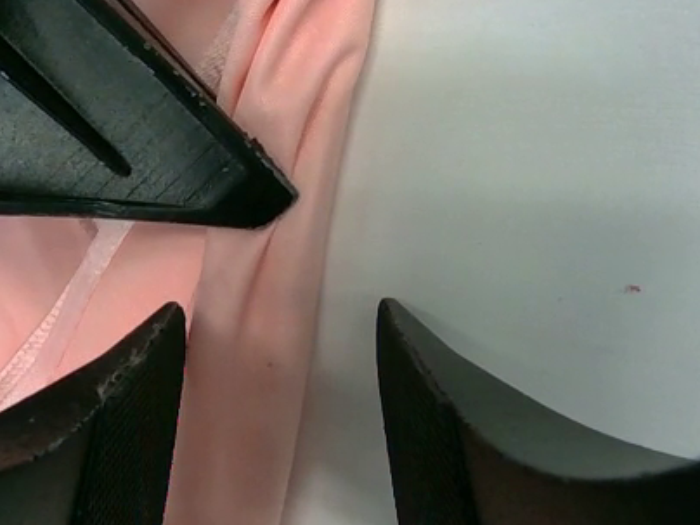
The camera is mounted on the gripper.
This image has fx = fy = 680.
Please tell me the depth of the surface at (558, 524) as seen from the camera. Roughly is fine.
roughly 5 cm

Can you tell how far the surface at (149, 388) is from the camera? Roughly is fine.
roughly 11 cm

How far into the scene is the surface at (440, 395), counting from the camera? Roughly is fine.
roughly 10 cm

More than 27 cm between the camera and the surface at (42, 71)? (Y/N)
N

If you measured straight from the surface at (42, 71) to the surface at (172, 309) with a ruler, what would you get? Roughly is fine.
roughly 5 cm

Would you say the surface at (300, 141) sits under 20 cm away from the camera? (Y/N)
Y

